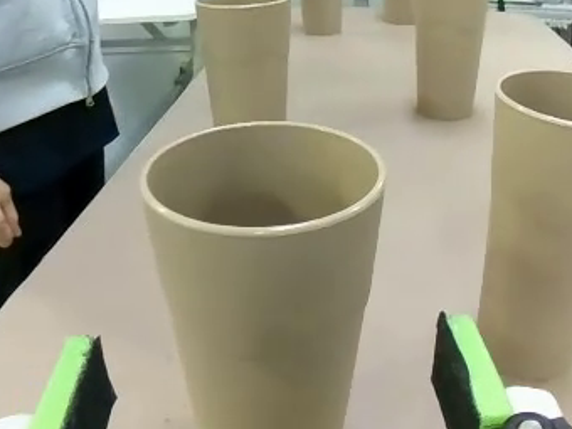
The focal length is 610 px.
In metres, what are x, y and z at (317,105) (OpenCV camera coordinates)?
(0.038, -0.130, 0.725)

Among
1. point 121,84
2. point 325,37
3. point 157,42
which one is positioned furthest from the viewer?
point 121,84

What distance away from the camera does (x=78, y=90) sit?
718 millimetres

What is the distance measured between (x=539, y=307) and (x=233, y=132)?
0.603 ft

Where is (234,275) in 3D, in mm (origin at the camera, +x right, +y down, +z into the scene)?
(-16, 19, 192)

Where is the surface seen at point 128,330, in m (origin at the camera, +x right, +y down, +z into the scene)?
(-0.100, 0.076, 0.381)

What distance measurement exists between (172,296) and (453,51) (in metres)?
0.513

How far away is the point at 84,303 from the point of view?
0.403m

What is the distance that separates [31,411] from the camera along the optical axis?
1.035ft

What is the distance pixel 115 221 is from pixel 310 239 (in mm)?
345

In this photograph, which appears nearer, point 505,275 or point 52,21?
point 505,275

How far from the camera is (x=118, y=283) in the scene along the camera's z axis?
0.423m

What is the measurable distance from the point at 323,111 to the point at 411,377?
42.4 cm

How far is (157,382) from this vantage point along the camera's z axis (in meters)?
0.342

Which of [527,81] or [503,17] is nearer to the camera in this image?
[527,81]

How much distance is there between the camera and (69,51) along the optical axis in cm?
69.2

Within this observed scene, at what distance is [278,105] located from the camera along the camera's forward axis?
1.830 feet

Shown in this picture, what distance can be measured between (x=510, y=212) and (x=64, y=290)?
300mm

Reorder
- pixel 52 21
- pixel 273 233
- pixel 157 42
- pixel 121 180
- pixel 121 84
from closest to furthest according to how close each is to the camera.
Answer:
1. pixel 273 233
2. pixel 121 180
3. pixel 52 21
4. pixel 157 42
5. pixel 121 84

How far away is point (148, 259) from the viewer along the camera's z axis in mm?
450

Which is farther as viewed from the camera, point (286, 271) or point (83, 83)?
point (83, 83)

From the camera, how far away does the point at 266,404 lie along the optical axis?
22.7cm

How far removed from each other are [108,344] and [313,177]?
7.55 inches
